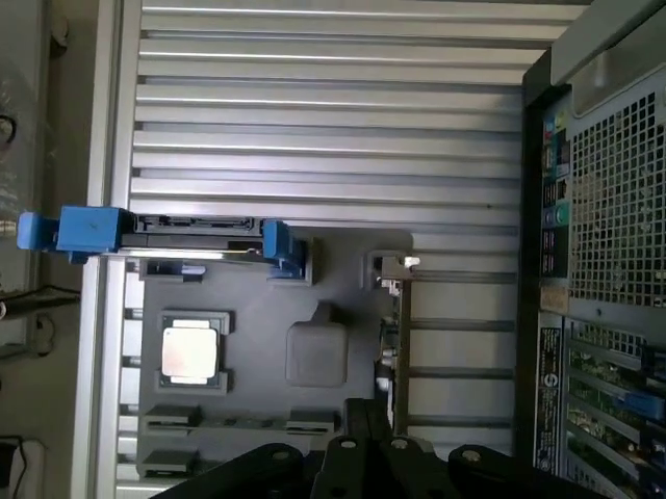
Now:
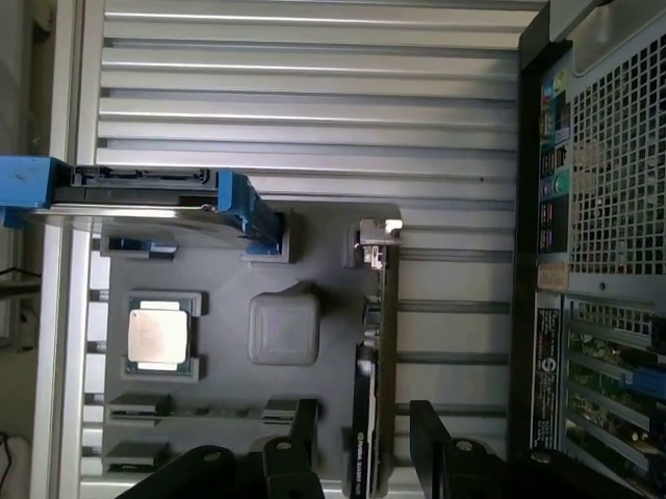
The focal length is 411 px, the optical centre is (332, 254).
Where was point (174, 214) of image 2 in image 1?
[222, 256]
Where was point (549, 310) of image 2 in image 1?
[551, 329]
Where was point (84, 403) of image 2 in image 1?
[120, 414]
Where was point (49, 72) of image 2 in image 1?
[65, 85]
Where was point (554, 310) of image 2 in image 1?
[555, 329]
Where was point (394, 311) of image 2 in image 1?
[408, 329]
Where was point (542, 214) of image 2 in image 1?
[545, 240]
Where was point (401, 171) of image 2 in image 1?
[413, 198]
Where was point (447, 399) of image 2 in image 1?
[457, 411]
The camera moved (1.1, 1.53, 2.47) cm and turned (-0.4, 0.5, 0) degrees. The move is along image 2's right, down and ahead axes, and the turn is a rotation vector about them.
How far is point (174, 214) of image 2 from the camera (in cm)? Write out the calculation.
In image 1: (222, 256)
Lens distortion: small
With the camera's turn undone = (222, 256) rotated by (0.4, -0.5, 0) degrees = (218, 253)
Parallax in x = 218 − 174 = 44 px
Pixels from centre = 218 − 332 = -114 px
Depth = (focal length × move right − pixels from centre × move ahead) / parallax = (411 × 1.1 − (-114) × 2.47) / 44 = (452.1 − (-281.58)) / 44 = 733.68 / 44 = 16.7 cm
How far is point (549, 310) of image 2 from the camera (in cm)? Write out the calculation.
In image 1: (551, 329)
Lens distortion: small
With the camera's turn undone = (551, 329) rotated by (0.4, -0.5, 0) degrees = (546, 326)
Parallax in y = 326 − 310 = 16 px
Pixels from centre = 326 − 254 = 72 px
Depth = (focal length × move down − pixels from centre × move ahead) / parallax = (411 × 1.53 − 72 × 2.47) / 16 = (628.83 − 177.84) / 16 = 450.99 / 16 = 28.2 cm
